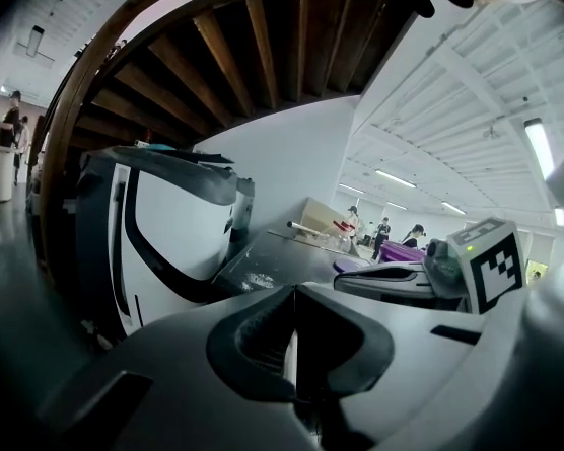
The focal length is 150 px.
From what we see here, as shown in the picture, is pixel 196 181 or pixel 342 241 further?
pixel 342 241

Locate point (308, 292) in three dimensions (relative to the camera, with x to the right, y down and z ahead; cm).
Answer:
(1.7, 4.4, 9.6)

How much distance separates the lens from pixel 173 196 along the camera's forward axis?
1.313 ft

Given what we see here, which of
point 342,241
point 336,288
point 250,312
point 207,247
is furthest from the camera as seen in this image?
point 342,241

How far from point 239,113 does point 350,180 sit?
439.5 cm

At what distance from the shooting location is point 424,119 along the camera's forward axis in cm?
125.2

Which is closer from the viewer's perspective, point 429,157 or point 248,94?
point 248,94

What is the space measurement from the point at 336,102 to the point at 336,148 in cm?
56.5

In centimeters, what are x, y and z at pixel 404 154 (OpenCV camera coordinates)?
(225.5, -128.5, 216.8)

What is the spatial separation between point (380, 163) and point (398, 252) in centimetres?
389.4

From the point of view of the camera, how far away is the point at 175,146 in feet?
4.82

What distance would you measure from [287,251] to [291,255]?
0.04 metres

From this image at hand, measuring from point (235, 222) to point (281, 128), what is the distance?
1123mm

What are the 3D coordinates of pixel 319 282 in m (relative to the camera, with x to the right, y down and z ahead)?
(0.102, 0.161, 0.414)

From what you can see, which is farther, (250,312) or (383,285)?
(383,285)

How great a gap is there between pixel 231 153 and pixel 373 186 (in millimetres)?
4661

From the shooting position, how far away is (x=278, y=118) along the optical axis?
1.44 m

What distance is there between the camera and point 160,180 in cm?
37.6

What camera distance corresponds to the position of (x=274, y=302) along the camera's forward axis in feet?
0.29

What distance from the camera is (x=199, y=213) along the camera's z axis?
0.45 meters

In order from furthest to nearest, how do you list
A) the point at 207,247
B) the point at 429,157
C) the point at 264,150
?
the point at 429,157 > the point at 264,150 > the point at 207,247

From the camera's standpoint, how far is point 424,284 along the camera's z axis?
0.11 meters

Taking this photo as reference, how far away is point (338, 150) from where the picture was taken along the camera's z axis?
60.83 inches
